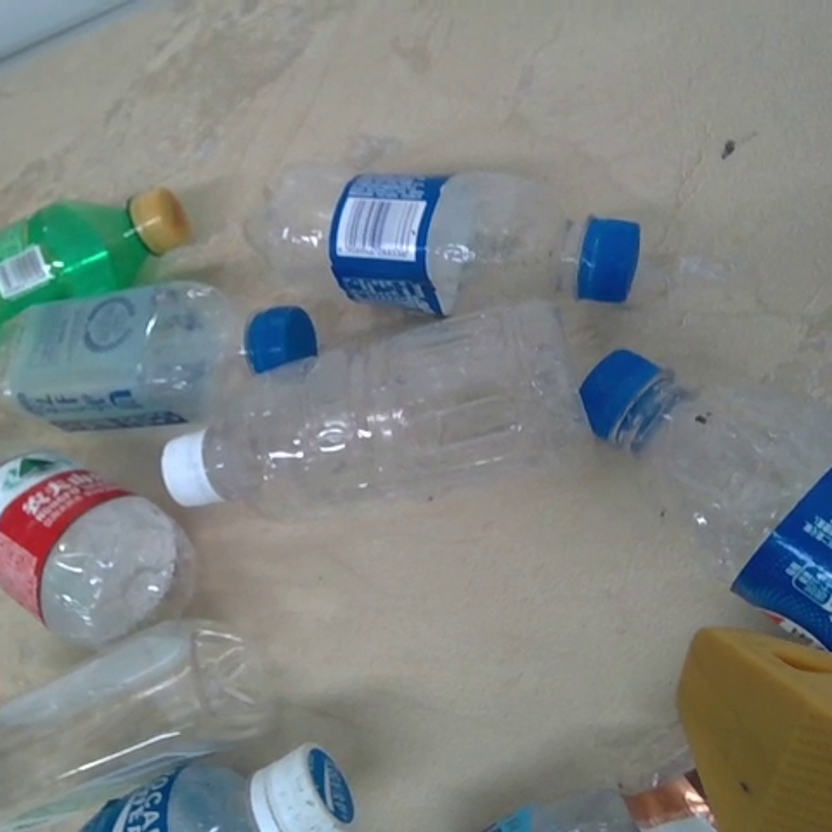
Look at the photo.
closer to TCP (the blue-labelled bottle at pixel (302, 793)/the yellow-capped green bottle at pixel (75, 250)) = The blue-labelled bottle.
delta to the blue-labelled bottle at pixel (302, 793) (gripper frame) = Left 0.01 m, down 0.13 m, forward 0.06 m.
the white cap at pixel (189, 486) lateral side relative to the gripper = Left.
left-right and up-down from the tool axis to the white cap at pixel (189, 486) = Left 0.06 m, down 0.08 m.
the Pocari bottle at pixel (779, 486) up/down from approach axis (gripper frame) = Down 0.03 m.
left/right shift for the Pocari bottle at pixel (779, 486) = Right 0.12 m.
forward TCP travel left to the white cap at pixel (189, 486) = 0.16 m.
